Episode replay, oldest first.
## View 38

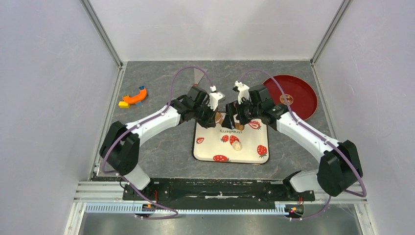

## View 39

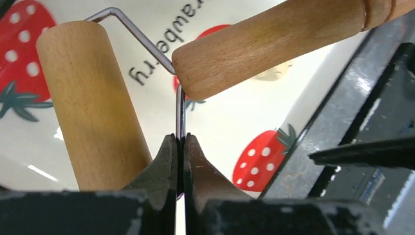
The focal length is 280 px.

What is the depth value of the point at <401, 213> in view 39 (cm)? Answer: approximately 39.1 centimeters
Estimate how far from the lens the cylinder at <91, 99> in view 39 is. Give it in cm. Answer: approximately 13.2 centimeters
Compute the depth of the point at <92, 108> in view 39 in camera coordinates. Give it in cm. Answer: approximately 13.2 centimeters
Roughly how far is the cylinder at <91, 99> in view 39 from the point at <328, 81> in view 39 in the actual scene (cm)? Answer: approximately 24.4 centimeters
